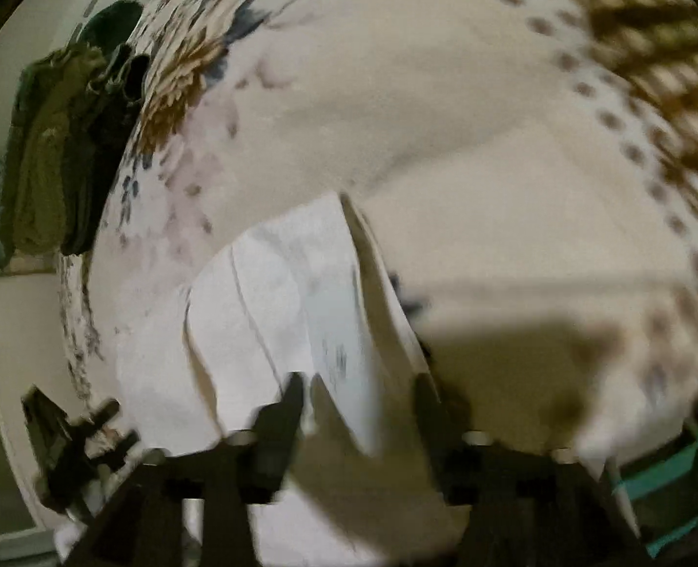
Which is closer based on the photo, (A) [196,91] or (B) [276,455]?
(B) [276,455]

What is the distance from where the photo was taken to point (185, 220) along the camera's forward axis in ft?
0.681

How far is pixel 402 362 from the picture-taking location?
11.5cm

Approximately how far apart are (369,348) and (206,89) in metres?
0.233

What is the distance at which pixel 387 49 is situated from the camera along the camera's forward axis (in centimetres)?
12.3

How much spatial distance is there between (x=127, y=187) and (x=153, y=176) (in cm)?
9.5

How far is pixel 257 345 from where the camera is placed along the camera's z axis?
158mm

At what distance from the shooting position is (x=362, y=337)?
0.119 meters

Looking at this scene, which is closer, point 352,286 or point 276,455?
point 276,455

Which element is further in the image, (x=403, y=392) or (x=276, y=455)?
(x=403, y=392)

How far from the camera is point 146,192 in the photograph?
0.240 m

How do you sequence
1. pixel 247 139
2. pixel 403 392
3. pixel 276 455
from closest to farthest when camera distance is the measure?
pixel 276 455
pixel 403 392
pixel 247 139

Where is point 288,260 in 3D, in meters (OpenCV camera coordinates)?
(-0.029, -0.011, 0.145)

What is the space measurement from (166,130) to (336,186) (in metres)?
0.205

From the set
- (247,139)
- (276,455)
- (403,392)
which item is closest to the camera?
(276,455)

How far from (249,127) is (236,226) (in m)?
0.066

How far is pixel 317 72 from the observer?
141 millimetres

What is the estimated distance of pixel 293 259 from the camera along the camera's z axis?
143mm

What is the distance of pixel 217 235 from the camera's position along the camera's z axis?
0.633 feet

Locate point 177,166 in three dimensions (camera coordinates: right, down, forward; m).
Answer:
(-0.141, -0.098, 0.206)

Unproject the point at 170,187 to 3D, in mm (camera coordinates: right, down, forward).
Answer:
(-151, -84, 213)

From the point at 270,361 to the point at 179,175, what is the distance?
0.169 m

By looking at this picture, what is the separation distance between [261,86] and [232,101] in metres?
0.028
